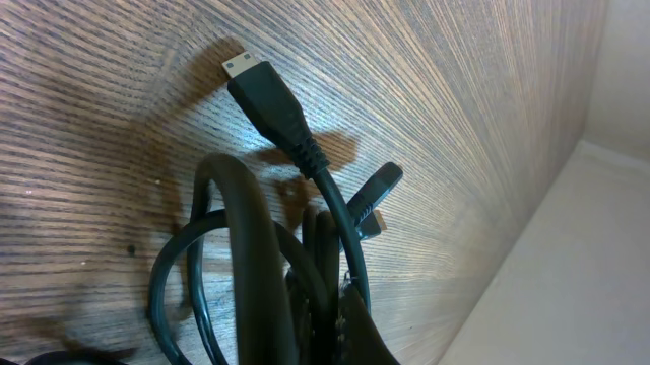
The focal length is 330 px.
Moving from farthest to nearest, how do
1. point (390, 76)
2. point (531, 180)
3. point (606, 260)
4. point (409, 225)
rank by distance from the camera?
point (606, 260)
point (531, 180)
point (409, 225)
point (390, 76)

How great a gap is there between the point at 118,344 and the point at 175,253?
4.8cm

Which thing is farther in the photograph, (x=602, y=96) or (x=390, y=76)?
(x=602, y=96)

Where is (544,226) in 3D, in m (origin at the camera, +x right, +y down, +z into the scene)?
(0.512, 0.101, 0.762)

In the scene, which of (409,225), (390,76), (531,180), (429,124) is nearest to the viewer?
(390,76)

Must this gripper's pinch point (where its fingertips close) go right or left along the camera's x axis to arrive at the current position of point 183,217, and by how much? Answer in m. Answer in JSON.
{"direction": "left", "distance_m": 0.050}

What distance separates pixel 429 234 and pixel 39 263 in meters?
0.29

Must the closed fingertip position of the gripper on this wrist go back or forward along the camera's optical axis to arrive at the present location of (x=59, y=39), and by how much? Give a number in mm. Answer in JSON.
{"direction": "back", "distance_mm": 21}

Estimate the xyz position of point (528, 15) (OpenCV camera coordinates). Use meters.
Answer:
(0.151, -0.125, 0.243)

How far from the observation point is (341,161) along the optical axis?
0.17m

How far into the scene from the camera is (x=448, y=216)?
331 millimetres

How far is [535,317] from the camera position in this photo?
2.361 ft

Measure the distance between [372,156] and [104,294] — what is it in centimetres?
13.6

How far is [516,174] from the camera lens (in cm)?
45.9

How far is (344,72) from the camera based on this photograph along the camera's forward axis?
14.1cm

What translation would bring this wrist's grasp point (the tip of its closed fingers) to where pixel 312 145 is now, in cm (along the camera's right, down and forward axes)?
(-0.3, -4.6, 0.7)

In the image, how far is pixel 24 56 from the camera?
0.07 metres

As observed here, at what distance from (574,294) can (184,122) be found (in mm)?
867

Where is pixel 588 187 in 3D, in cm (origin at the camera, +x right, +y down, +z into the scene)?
(59.6, 0.8, 73.9)

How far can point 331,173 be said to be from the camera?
0.546 feet

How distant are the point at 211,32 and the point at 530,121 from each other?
39.5 cm

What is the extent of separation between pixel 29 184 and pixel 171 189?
3.6 centimetres

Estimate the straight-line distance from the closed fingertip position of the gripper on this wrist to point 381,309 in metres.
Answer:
0.25

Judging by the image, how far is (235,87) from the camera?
0.313 feet

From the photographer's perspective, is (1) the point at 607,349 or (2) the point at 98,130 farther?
(1) the point at 607,349

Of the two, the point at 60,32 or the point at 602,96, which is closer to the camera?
the point at 60,32

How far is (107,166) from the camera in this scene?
0.09 metres
